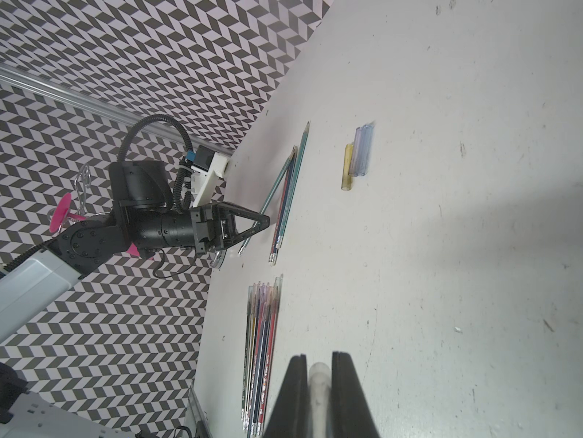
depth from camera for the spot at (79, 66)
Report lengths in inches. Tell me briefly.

Around 24.4 inches.

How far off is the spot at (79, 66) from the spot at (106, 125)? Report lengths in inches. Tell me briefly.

5.8 inches or so.

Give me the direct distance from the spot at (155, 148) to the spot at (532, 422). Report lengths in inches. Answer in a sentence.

I'd say 35.7 inches.

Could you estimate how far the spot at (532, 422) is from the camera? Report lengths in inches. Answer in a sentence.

The camera is 3.9 inches from the spot at (532, 422).

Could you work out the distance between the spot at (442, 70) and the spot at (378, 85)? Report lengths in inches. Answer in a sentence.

That's roughly 2.8 inches.

